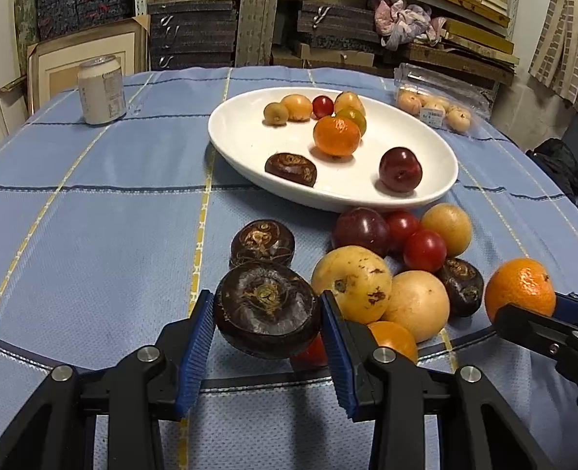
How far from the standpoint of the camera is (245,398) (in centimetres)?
13.5

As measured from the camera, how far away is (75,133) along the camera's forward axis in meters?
0.313

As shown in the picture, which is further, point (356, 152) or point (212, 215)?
point (356, 152)

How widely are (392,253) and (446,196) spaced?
125mm

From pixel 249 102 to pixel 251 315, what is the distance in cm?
29.5

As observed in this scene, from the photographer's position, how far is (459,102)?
0.420 metres

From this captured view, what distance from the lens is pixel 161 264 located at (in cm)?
18.8

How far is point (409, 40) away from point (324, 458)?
143.8cm

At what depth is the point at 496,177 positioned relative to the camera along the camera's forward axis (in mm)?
337

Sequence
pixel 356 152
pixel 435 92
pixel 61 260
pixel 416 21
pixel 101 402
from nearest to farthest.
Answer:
1. pixel 101 402
2. pixel 61 260
3. pixel 356 152
4. pixel 435 92
5. pixel 416 21

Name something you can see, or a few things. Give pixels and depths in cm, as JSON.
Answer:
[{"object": "can", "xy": [102, 90], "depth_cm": 29.9}, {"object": "table", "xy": [81, 202], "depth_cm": 22.1}, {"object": "white plate", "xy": [247, 143], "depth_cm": 29.1}, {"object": "dark chestnut", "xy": [267, 310], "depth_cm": 11.0}]

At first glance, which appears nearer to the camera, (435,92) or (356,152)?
(356,152)

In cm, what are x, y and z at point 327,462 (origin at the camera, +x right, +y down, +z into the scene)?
(2.1, 11.1, 11.5)

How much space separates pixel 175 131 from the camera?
12.80 inches

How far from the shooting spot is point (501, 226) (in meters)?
0.262

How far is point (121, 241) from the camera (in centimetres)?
19.7

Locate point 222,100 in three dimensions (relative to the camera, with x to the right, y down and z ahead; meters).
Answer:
(-0.096, -0.198, 0.404)

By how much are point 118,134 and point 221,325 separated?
321 millimetres
